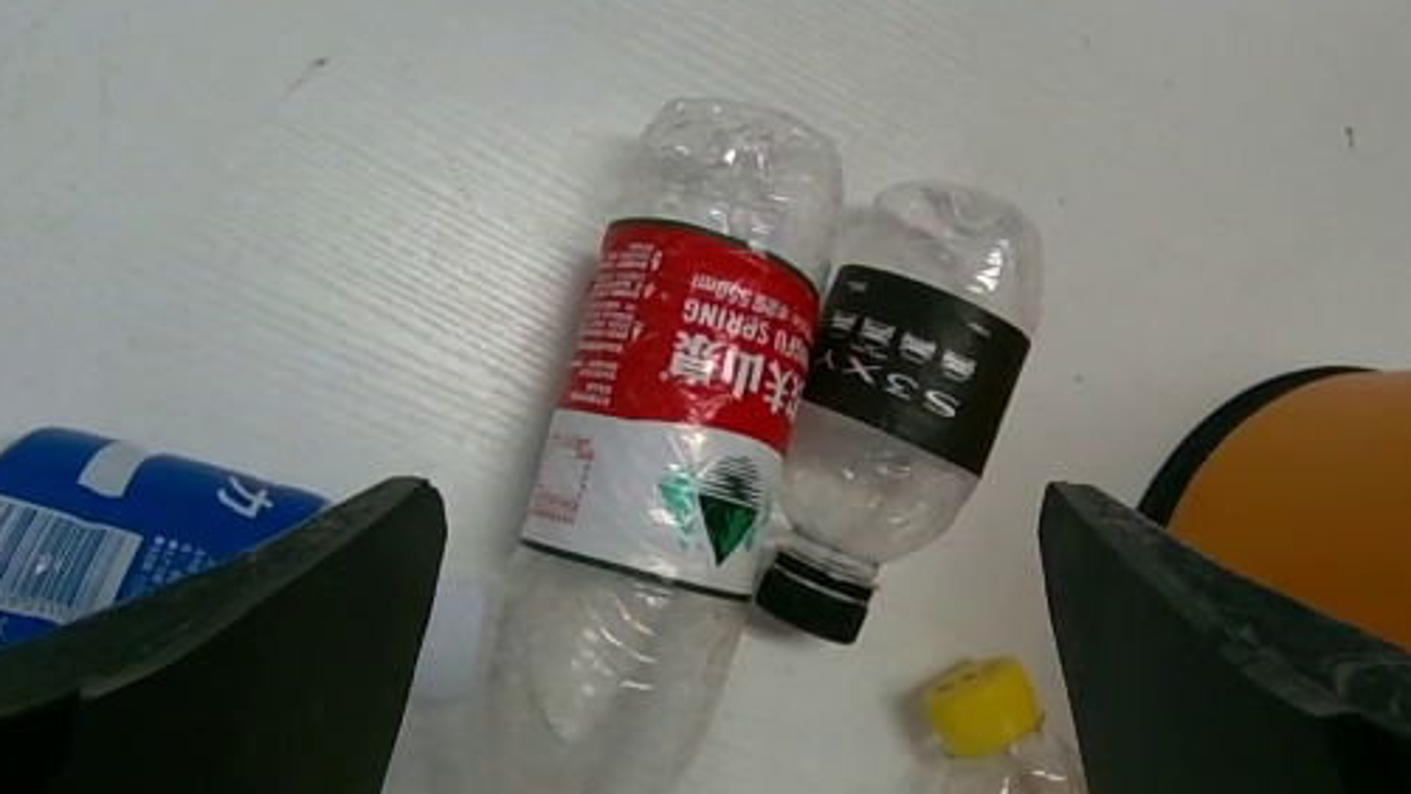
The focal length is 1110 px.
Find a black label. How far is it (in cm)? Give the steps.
Pixel: (919, 364)
Endpoints: (885, 430), (944, 293)
Size in the image = sqrt((944 - 885)^2 + (430 - 293)^2) = 149 px
True size: about 4.1 cm
Depth = focal length * true size / size in the image = 1110 * 4.1 / 149 = 30.5 cm
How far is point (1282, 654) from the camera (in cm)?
8.6
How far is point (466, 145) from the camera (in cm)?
32.1
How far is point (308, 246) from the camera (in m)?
0.305
